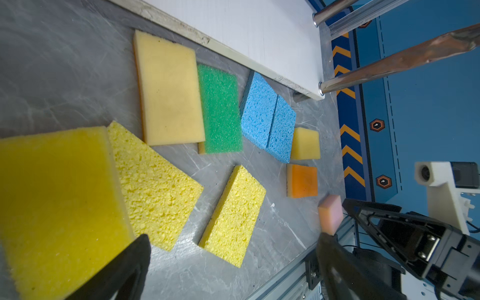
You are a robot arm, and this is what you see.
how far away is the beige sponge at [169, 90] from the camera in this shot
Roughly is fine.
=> 20 cm
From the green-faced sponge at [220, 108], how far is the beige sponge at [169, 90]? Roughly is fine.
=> 7 cm
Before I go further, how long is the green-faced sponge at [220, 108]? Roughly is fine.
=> 11 cm
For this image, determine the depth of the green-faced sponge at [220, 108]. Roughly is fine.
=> 24 cm
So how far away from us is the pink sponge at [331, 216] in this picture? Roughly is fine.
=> 46 cm
